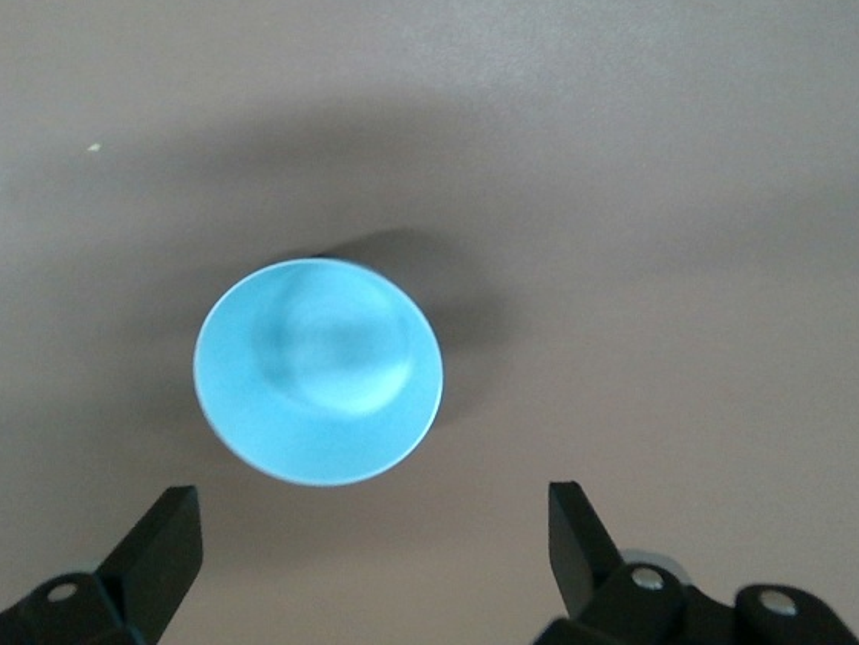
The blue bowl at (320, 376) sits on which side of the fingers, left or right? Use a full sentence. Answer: Relative to the end effector, the blue bowl at (320, 376) falls on the left.
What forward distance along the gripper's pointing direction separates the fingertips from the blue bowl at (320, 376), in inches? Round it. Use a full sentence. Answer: Counting only the direction the gripper points, the blue bowl at (320, 376) is ahead of the jaw tips by 7 in.
